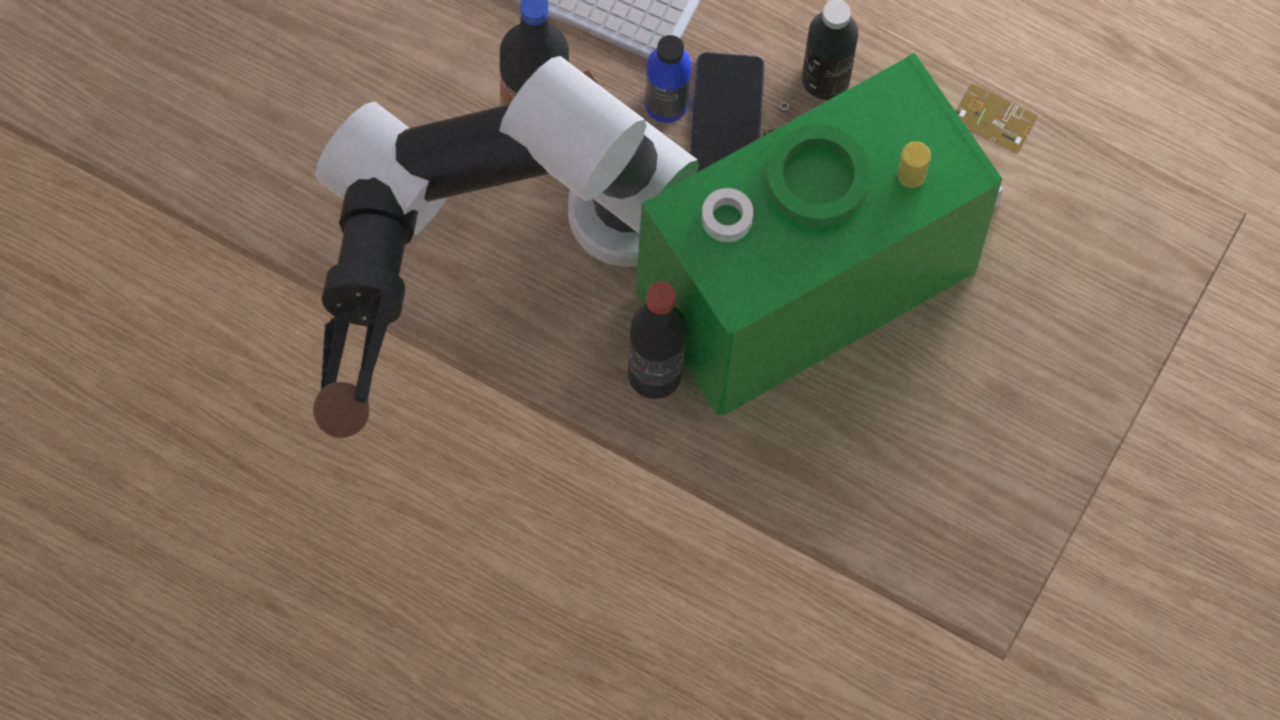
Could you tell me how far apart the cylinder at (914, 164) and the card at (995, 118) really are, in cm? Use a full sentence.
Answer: The segment joining the cylinder at (914, 164) and the card at (995, 118) has a length of 38 centimeters.
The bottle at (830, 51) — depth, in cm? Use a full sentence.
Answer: From the lens, the bottle at (830, 51) is about 434 centimeters away.
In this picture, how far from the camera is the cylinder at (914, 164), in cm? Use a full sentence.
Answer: The distance between the lens and the cylinder at (914, 164) is 409 centimeters.
